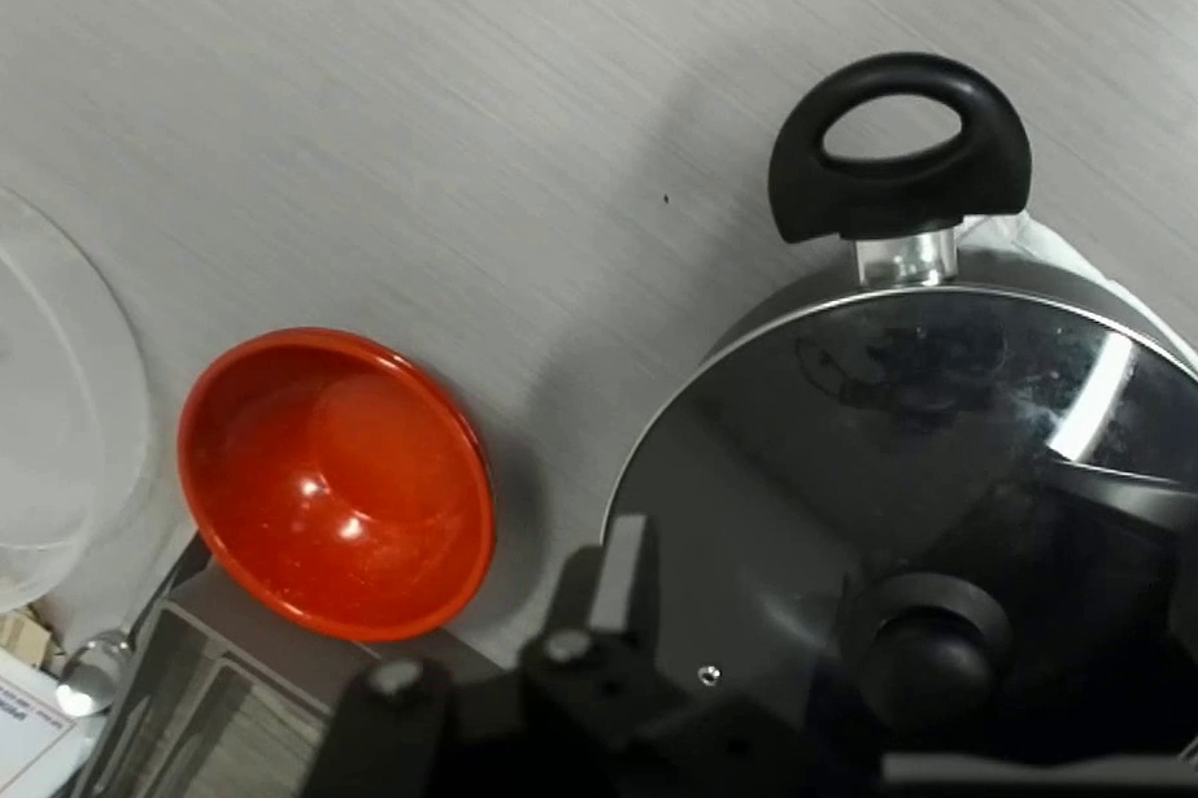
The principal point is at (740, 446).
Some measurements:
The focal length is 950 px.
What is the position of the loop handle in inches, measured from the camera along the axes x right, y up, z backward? (2.0, 3.1, -11.9)
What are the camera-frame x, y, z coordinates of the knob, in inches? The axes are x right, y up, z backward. (2.4, -2.6, -12.0)
